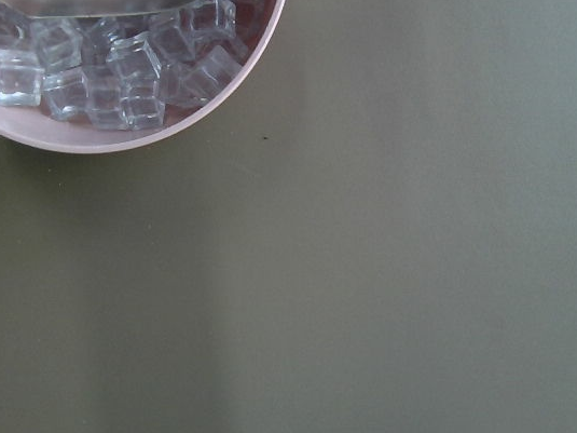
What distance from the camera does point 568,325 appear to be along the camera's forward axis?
0.347 meters

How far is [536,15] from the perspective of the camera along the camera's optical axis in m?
0.329

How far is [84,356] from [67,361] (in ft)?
0.041

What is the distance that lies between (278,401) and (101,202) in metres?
0.183

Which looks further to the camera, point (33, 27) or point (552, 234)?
point (552, 234)

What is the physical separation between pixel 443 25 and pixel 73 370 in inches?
13.56

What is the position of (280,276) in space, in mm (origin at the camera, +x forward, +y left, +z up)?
(343, 5, -41)

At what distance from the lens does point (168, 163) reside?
0.336 meters

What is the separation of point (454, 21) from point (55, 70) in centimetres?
25.1

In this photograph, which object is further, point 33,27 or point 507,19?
point 507,19

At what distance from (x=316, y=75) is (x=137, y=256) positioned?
0.567 ft

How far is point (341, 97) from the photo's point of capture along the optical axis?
0.333m

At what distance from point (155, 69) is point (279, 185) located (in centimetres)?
11.1

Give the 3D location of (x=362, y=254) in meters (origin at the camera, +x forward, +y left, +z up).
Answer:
(0.342, -0.051, -0.026)

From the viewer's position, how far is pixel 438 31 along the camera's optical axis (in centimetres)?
32.9

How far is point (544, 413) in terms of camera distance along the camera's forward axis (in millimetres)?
353

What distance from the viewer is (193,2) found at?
0.805ft

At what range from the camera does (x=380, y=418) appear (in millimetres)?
352

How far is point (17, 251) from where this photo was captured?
340 mm

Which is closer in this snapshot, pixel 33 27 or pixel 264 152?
pixel 33 27

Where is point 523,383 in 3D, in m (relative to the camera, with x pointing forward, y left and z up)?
(0.351, -0.163, -0.116)
